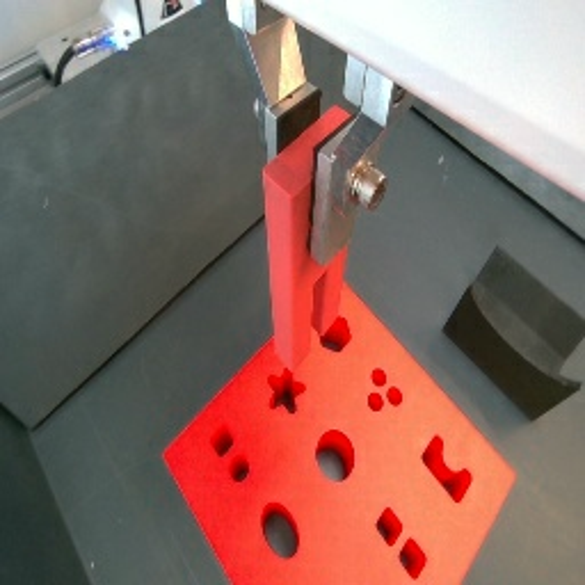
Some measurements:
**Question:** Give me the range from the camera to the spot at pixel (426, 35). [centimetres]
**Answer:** 6.7

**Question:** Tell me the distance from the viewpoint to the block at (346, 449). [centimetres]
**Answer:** 34.7

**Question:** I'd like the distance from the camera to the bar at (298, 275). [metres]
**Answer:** 0.152

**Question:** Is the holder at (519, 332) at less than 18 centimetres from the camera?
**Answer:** No.

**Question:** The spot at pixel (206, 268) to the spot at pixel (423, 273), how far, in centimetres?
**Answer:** 28.7

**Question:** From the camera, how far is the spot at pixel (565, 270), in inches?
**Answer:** 18.8

